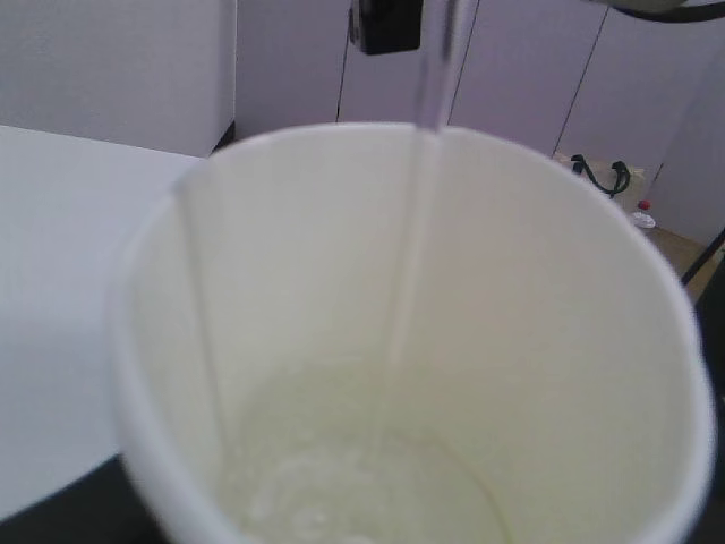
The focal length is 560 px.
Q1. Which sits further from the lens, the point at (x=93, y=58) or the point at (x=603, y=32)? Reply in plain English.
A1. The point at (x=603, y=32), by depth.

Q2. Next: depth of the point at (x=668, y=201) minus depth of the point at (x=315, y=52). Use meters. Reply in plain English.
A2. By about 0.39 metres.

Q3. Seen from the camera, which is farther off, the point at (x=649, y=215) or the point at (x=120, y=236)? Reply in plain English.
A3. The point at (x=649, y=215).

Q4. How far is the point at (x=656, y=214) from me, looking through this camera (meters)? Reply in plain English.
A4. Roughly 2.08 metres.

